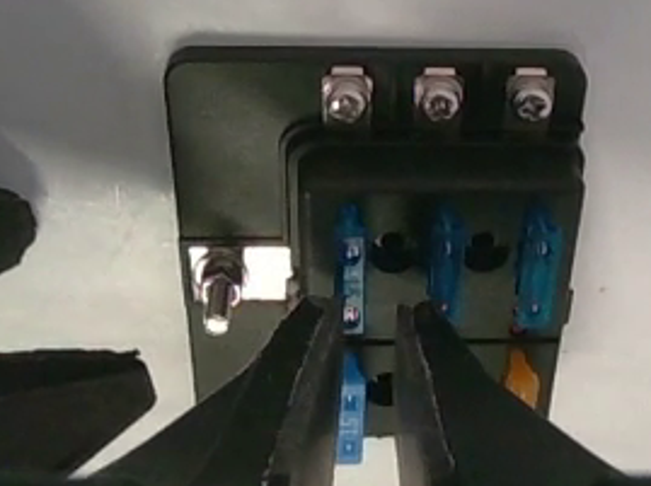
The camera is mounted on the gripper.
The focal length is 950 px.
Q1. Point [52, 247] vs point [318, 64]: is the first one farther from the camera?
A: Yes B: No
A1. A

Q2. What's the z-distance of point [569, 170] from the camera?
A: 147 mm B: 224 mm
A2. A

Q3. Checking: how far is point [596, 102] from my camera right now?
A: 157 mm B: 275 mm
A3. A

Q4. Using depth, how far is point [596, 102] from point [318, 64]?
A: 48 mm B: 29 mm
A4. A

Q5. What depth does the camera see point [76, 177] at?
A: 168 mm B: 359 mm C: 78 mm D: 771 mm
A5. A

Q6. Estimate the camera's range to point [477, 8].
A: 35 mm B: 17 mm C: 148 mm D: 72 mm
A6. C

